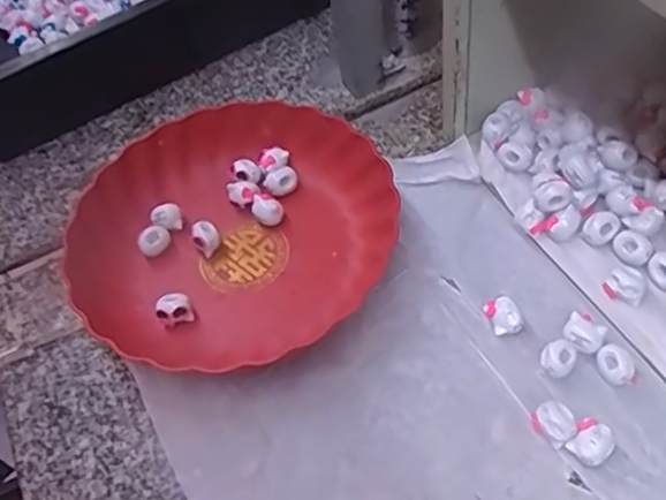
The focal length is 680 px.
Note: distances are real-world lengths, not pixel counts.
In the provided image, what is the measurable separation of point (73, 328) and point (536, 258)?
356mm

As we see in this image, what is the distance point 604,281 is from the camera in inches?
18.31

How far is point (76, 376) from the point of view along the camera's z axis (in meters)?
0.498

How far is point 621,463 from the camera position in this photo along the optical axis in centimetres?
40.9

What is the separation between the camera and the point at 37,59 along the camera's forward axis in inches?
22.83

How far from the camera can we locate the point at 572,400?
433mm

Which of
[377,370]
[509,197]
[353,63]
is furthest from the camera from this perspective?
[353,63]

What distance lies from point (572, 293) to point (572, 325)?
1.81 inches

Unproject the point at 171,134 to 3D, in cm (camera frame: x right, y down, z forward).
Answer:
(-13.7, -9.8, 57.6)

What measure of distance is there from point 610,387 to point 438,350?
0.369 feet

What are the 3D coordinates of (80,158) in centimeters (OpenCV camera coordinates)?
(-23.8, -8.6, 63.9)

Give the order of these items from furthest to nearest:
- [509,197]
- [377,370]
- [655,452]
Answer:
[509,197]
[377,370]
[655,452]

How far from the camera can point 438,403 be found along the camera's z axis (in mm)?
446

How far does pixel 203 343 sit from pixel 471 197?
239mm

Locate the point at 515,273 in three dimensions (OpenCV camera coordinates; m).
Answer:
(0.136, 0.018, 0.505)

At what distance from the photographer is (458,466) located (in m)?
0.420

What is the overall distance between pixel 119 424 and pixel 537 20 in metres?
0.425

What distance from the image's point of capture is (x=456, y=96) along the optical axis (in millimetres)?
528

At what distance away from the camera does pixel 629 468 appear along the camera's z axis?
0.408m

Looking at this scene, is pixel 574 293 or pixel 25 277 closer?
pixel 574 293

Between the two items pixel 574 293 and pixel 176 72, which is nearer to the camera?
pixel 574 293

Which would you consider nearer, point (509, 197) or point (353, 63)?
point (509, 197)

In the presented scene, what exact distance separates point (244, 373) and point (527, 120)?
0.294 m
